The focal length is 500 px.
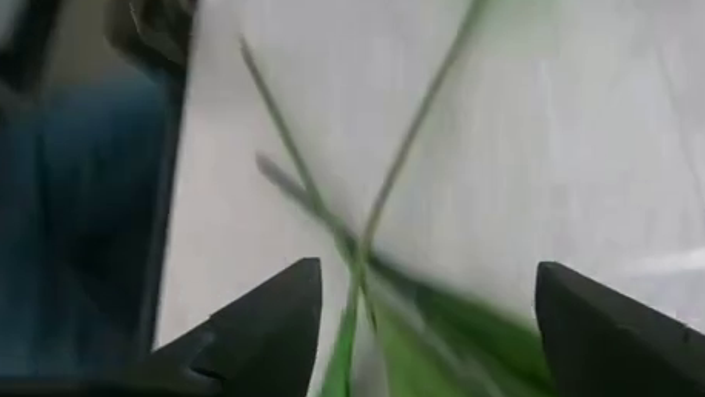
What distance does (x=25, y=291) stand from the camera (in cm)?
55.0

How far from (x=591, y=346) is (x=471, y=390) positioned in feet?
0.357

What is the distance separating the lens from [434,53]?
0.791 feet

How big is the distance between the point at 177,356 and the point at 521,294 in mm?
153

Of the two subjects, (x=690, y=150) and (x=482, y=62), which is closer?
(x=690, y=150)

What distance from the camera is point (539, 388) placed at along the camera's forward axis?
0.564 feet

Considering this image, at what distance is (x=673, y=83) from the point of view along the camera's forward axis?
0.618 feet

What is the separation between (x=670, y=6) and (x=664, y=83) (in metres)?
0.037

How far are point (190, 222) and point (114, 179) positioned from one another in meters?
0.397

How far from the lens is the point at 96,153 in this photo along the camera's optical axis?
608 millimetres

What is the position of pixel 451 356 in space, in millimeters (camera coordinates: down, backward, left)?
(59, -185, -38)

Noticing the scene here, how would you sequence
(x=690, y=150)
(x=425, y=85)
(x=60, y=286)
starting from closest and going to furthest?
(x=690, y=150)
(x=425, y=85)
(x=60, y=286)

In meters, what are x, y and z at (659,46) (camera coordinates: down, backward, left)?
(-0.063, -0.195, -0.127)

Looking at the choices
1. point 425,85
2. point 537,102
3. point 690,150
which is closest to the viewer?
point 690,150

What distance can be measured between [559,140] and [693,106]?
5.1cm

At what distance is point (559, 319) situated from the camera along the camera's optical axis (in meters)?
0.091

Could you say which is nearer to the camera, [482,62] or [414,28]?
[482,62]

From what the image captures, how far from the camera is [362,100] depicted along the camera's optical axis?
9.86 inches

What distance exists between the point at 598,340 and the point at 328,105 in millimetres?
201

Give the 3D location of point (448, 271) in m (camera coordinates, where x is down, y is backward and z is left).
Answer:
(0.030, -0.204, -0.040)

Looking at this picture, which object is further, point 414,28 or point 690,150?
point 414,28

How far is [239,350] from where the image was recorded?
0.065 m

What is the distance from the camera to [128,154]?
61.1 centimetres
